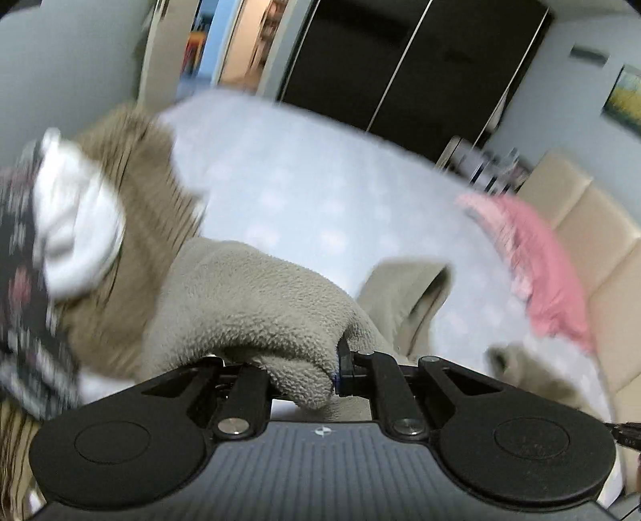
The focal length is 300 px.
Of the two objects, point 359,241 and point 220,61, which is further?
point 220,61

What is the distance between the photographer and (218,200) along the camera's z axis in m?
0.655

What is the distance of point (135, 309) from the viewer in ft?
0.977

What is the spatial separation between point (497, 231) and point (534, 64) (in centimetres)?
190.9

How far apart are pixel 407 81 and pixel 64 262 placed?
93.57 inches

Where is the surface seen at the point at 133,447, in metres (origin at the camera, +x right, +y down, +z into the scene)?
(-0.040, 0.038, 0.046)

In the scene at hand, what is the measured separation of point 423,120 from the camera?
2082 mm

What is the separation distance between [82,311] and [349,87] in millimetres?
2296

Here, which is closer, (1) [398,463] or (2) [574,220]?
(1) [398,463]

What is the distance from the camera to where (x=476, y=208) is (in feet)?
3.934

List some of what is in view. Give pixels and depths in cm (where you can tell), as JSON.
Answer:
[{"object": "cream headboard", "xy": [593, 225]}, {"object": "pink pillow", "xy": [541, 265], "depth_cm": 88.2}, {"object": "bed", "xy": [321, 180], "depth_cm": 89.0}, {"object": "beige fleece garment", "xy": [257, 297]}]

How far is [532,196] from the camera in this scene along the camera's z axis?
1455 mm

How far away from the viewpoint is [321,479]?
0.046 meters

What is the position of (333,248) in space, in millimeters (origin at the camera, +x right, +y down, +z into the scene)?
(24, -49, 672)

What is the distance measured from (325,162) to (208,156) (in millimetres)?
406

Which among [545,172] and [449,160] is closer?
[545,172]

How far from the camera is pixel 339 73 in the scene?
1902mm

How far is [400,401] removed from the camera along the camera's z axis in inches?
2.81
